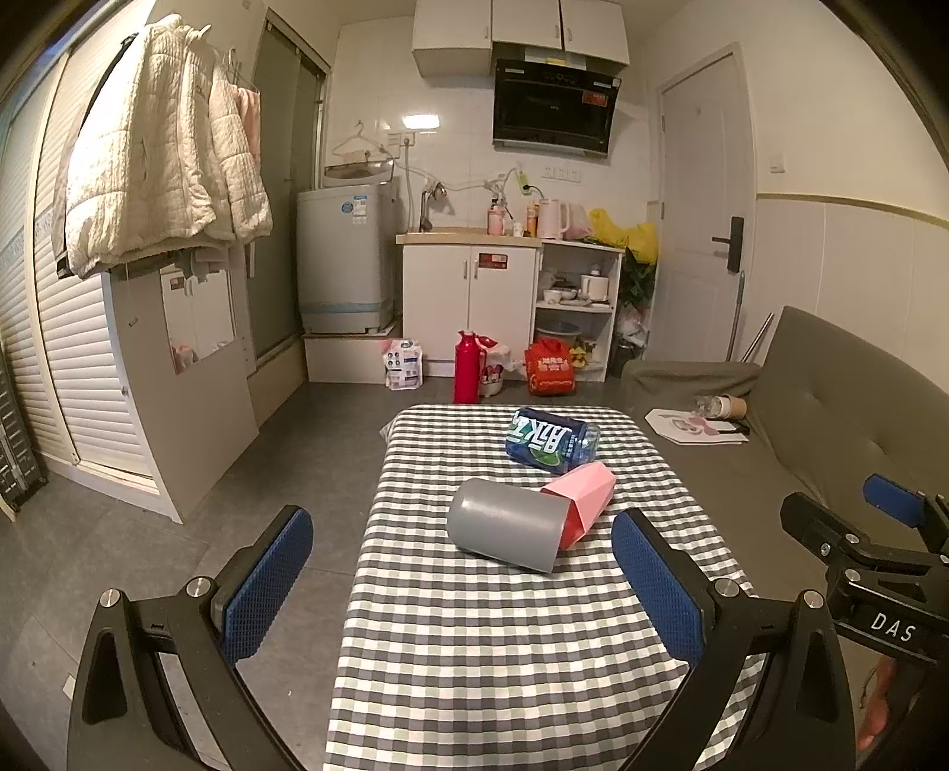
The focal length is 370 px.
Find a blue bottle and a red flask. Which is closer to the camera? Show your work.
Blue bottle: at (541, 440), depth ≈ 43.7 cm
Red flask: at (469, 357), depth ≈ 164.9 cm
Depths: 43.7 < 164.9
Closer: blue bottle
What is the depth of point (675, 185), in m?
1.581
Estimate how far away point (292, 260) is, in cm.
174.1
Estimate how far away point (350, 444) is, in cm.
143.9
